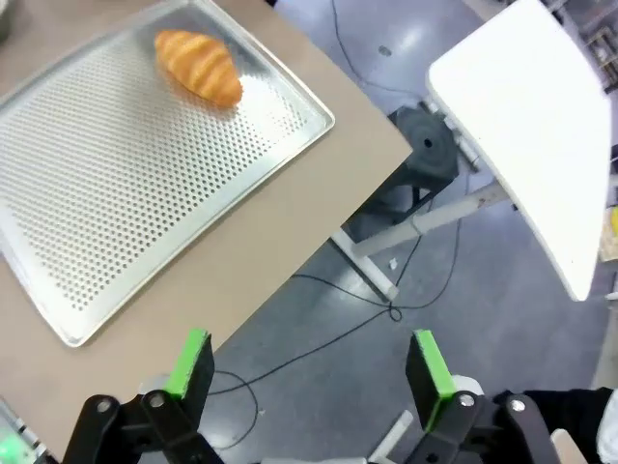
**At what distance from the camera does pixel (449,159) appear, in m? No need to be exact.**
Its depth is about 1.17 meters.

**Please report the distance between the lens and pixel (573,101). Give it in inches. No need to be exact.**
I'd say 32 inches.

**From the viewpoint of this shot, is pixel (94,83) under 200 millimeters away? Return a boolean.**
false

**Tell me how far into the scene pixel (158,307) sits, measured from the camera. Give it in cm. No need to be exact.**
The depth is 32 centimeters.

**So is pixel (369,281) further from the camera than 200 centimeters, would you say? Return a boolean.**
false

